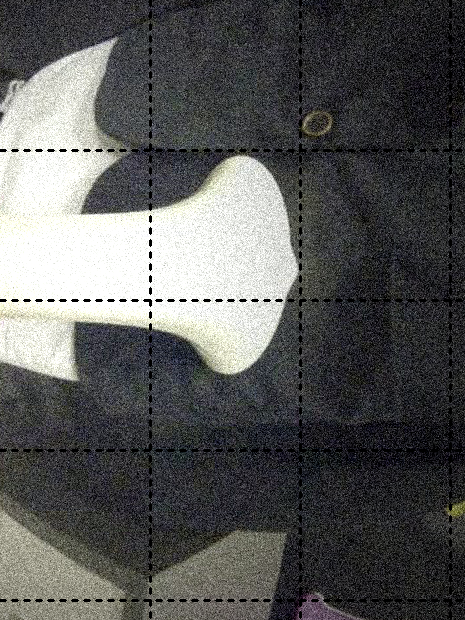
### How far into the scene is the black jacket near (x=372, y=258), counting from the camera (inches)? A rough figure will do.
9 inches

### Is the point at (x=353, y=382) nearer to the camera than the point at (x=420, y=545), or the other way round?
The point at (x=353, y=382)

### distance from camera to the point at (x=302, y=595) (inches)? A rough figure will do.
26 inches

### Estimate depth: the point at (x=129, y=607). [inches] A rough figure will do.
8 inches

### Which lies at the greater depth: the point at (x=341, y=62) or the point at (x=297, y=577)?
The point at (x=297, y=577)

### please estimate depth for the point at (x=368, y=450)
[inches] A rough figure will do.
10 inches

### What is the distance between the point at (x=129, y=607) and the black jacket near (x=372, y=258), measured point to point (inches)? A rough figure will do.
10 inches

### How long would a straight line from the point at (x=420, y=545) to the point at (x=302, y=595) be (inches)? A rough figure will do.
10 inches

